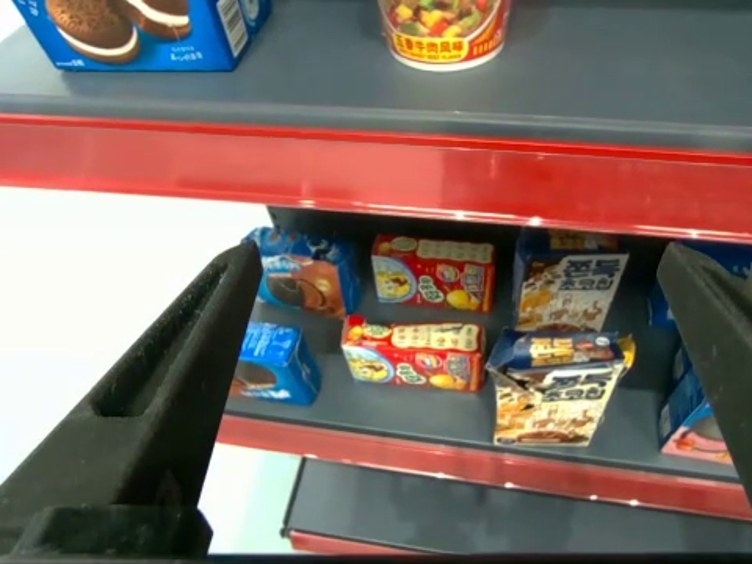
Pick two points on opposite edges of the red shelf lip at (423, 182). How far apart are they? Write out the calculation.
Real size ≈ 3.8 cm
Edges: (421, 215), (427, 137)
Size in the image = √((427 − 421)² + (215 − 137)²) = 78 px
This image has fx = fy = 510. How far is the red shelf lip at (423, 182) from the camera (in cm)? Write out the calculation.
Distance from the camera = focal length × real size / size in the image = 510 × 3.8 / 78 = 24.8 cm
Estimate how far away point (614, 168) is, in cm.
22.3
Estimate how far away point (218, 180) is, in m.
0.259
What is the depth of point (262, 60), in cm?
27.5
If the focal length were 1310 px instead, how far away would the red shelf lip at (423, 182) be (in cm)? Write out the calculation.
Distance from the camera = focal length × real size / size in the image = 1310 × 3.8 / 78 = 63.8 cm
